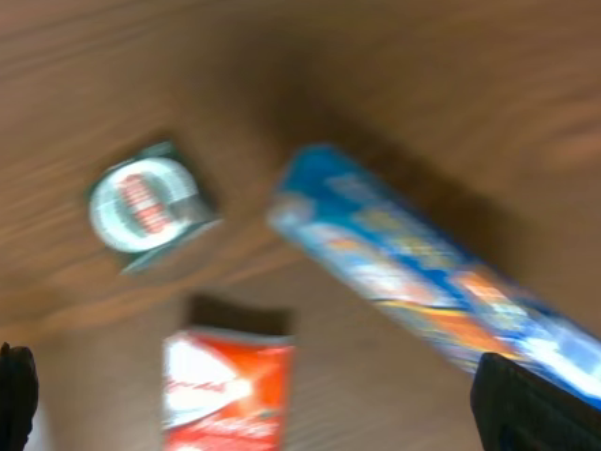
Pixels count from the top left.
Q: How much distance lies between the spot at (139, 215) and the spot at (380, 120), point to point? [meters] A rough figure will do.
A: 0.17 meters.
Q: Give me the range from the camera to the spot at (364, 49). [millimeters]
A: 311 millimeters.
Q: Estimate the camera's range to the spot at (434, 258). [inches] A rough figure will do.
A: 8 inches.
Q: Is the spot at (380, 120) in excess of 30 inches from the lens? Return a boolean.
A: False
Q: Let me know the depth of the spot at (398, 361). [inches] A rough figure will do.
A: 11 inches.
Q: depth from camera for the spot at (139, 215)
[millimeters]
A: 267 millimeters.
